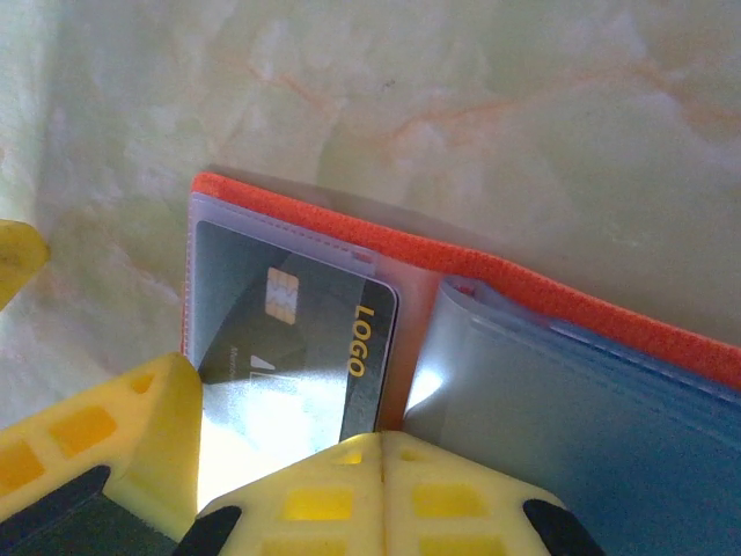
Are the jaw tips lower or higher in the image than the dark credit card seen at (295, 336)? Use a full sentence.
The jaw tips are lower in the image.
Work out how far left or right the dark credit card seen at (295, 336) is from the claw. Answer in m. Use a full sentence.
The lateral offset of the dark credit card seen at (295, 336) from the gripper fingertips is 0.019 meters to the left.
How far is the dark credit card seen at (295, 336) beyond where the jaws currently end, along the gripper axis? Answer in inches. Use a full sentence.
In the pointing direction, the distance still to close between the jaws and the dark credit card seen at (295, 336) is 0.7 inches.
